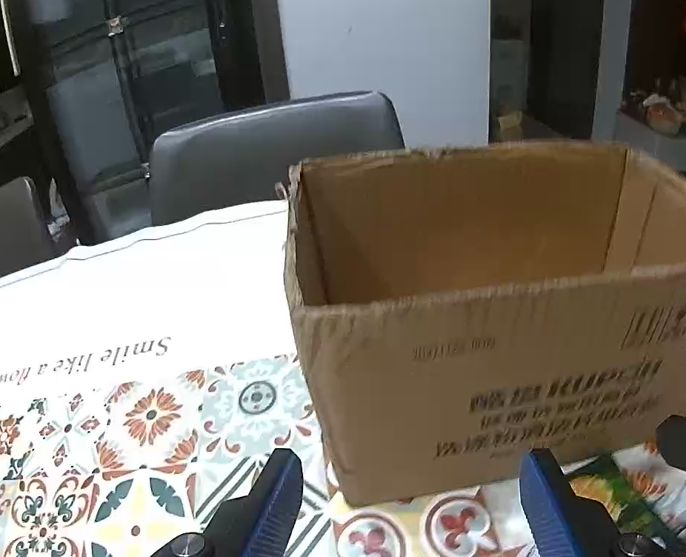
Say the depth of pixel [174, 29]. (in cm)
116.9 cm
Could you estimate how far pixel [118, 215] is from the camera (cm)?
151.4 cm
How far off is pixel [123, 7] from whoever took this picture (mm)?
1095 mm
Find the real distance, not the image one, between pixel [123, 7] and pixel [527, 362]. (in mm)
1486 mm
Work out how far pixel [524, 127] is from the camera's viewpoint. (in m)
2.961 m
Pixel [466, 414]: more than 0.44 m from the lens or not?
no
